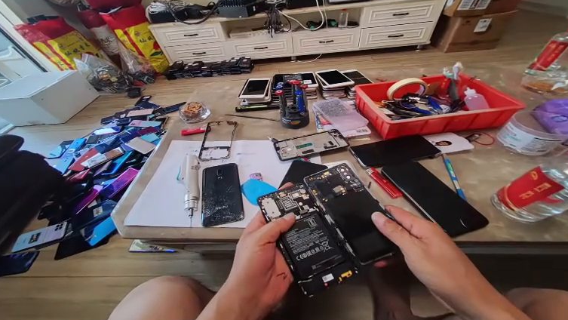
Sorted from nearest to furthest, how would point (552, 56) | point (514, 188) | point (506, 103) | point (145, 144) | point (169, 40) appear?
1. point (514, 188)
2. point (506, 103)
3. point (552, 56)
4. point (145, 144)
5. point (169, 40)

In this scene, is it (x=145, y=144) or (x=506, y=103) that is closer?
(x=506, y=103)

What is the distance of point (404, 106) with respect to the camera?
61.3 centimetres

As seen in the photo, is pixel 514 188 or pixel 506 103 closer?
pixel 514 188

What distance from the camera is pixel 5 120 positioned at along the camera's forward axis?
4.744 ft

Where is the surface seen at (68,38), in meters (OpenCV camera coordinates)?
(-1.504, -1.097, 1.360)

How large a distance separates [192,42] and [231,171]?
163.8 cm

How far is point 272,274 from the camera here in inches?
12.17

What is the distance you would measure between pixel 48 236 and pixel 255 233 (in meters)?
1.060

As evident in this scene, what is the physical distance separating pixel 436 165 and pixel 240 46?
1645mm

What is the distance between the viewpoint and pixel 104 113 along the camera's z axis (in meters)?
1.552

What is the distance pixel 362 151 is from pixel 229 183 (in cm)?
39.4

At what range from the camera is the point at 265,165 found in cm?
52.2

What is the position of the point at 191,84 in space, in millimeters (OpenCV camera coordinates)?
(-726, -766, 1683)

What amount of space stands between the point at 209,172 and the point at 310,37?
5.407 ft

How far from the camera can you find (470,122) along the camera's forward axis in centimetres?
53.6

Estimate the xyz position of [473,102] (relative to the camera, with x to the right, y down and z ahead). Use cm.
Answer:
(46.1, -18.7, 57.0)

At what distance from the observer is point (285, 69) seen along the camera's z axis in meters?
1.662

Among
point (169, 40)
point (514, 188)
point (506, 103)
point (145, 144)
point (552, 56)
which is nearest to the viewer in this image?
point (514, 188)

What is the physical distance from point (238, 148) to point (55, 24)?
189.6 centimetres

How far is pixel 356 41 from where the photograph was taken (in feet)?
5.251

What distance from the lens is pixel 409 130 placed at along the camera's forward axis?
533mm

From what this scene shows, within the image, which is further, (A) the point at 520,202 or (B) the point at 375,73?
(B) the point at 375,73
